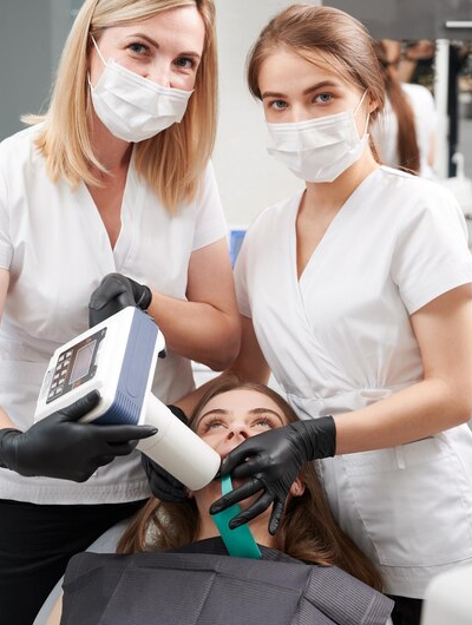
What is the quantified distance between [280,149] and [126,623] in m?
0.83

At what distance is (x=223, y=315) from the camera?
183 centimetres

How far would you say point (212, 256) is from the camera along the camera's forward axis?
185cm

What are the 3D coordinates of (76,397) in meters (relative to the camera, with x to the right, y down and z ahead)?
(-0.22, 0.12, 1.34)

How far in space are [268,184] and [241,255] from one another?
122cm

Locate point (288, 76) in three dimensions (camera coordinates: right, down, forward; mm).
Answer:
(87, -392, 1605)

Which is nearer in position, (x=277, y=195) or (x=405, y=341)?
(x=405, y=341)

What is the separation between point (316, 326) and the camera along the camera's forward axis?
5.40 ft

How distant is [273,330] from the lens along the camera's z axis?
171cm

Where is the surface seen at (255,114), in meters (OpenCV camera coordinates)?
(0.06, -0.61, 3.01)

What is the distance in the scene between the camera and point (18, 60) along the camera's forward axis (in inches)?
125

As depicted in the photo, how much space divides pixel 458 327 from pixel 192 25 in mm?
673

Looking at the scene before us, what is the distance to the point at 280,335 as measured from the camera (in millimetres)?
1702

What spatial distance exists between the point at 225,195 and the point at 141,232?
4.37 feet

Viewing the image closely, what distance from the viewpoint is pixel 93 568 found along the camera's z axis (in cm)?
167

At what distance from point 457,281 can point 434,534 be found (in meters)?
0.43

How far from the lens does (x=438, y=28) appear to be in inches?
117

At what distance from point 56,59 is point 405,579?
7.13ft

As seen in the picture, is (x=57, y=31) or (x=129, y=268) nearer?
(x=129, y=268)

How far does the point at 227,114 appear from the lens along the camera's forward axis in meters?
3.02
